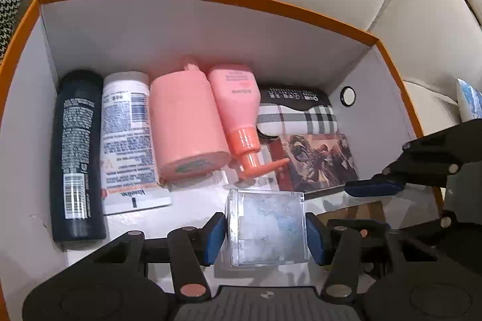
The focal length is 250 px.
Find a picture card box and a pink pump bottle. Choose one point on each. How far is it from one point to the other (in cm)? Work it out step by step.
Picture card box: pixel (316, 160), depth ≈ 23.0 cm
Pink pump bottle: pixel (239, 113), depth ≈ 19.4 cm
Gap in the image plane ≈ 7.8 cm
Depth gap = 23.0 - 19.4 = 3.6 cm
Total distance = √(gap in the image plane² + depth gap²) = √(7.8² + 3.6²) = 8.6 cm
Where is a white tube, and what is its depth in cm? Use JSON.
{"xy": [128, 140], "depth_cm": 15.8}
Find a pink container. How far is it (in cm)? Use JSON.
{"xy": [186, 123], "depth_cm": 15.2}
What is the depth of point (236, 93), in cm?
19.3
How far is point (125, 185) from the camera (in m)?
0.15
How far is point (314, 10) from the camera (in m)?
0.29
